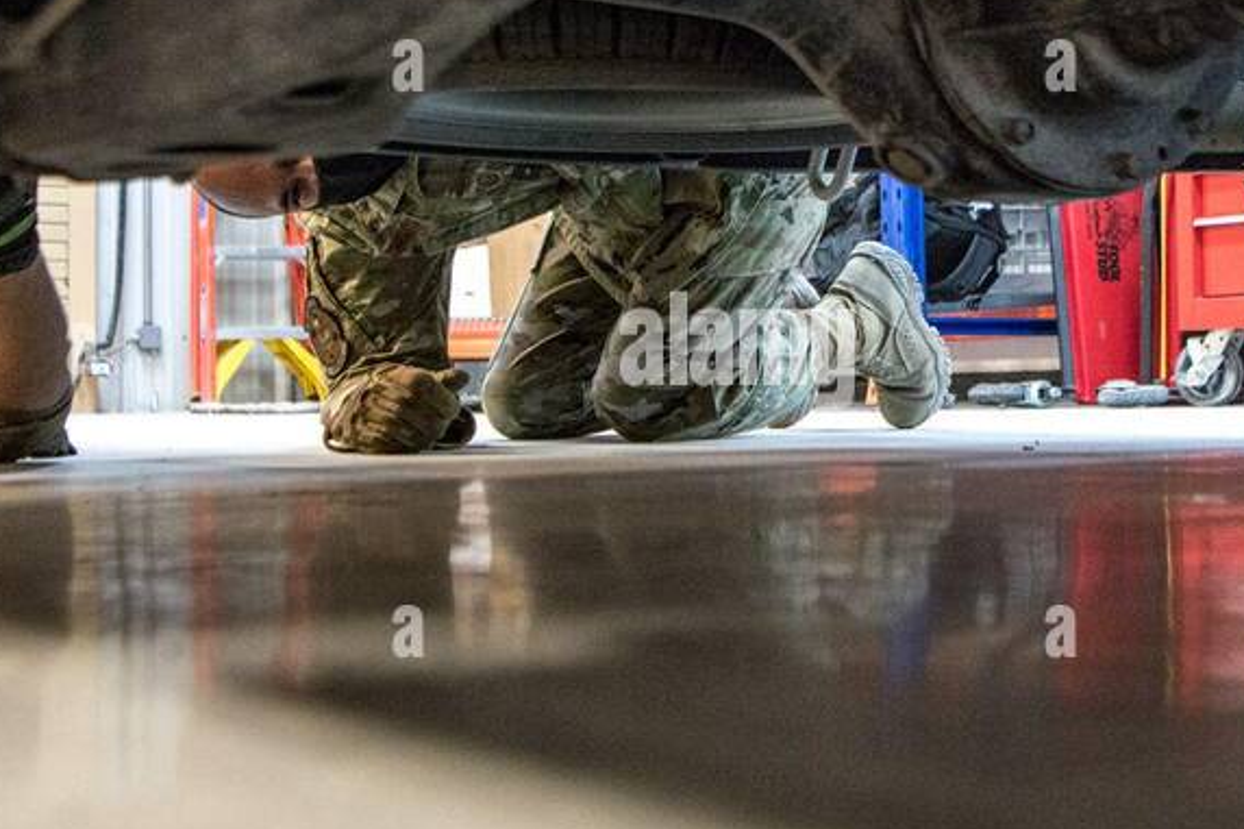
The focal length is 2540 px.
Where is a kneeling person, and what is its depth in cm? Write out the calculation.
Position in the image: (594, 305)
Endpoints: (209, 196), (938, 338)
Apparent size = √((938 - 209)² + (338 - 196)²) = 743 px
True size ≈ 85.0 cm
Depth = focal length · true size / apparent size = 2540 · 85.0 / 743 = 290.6 cm
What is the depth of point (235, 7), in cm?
127.5
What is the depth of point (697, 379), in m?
2.956
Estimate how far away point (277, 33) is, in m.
1.267
